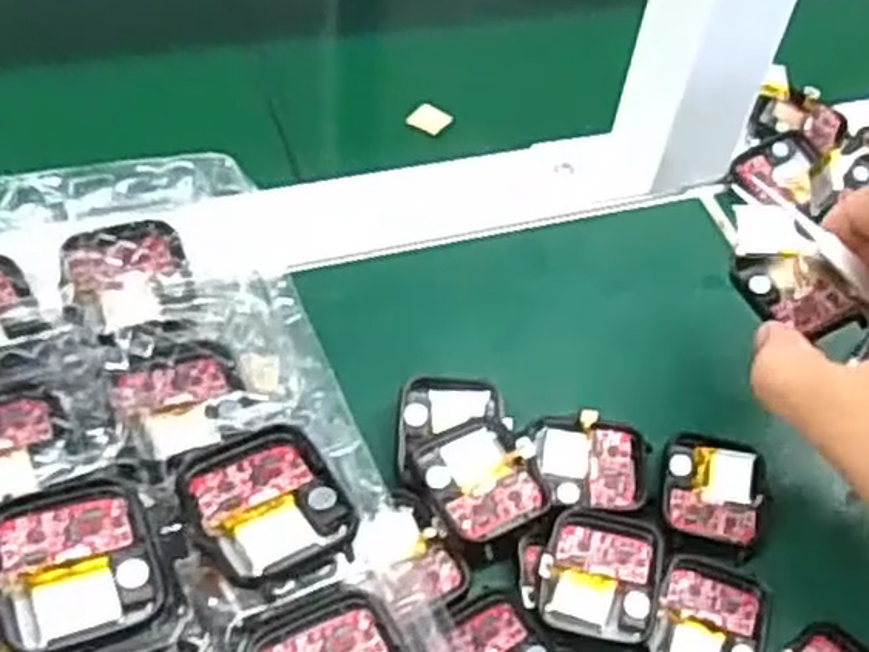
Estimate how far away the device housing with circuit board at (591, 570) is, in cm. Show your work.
Edges: (611, 514), (587, 638)
True span ≈ 4.0 cm
Span in the image = √((611 − 587)² + (638 − 514)²) = 126 px
Focal length ≈ 1040 px
Depth = focal length × true span ÷ span in the image = 1040 × 4.0 ÷ 126 = 33.0 cm
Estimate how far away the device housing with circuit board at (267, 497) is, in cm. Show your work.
Edges: (196, 543), (335, 478)
True span ≈ 4.1 cm
Span in the image = √((335 − 196)² + (543 − 478)²) = 153 px
Depth = focal length × true span ÷ span in the image = 1040 × 4.1 ÷ 153 = 27.9 cm
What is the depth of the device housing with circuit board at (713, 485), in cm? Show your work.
Edges: (717, 438), (717, 546)
True span ≈ 3.8 cm
Span in the image = 546 − 438 = 108 px
Depth = focal length × true span ÷ span in the image = 1040 × 3.8 ÷ 108 = 36.6 cm
